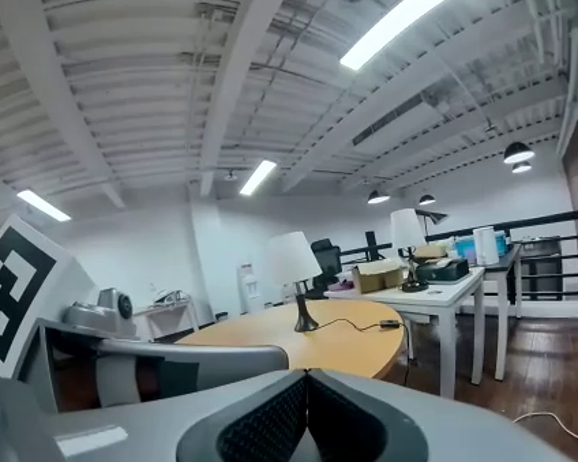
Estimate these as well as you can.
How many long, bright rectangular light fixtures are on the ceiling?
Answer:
There are three long rectangular ceiling lights.
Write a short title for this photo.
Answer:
Workspace under a white beamed ceiling
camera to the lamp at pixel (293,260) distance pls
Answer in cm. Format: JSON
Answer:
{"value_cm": 68}
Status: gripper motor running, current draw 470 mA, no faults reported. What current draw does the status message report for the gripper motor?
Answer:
470 mA
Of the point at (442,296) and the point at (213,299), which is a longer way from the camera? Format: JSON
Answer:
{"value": "point at (213,299)"}
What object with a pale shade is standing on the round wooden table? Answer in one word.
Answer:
Lamp
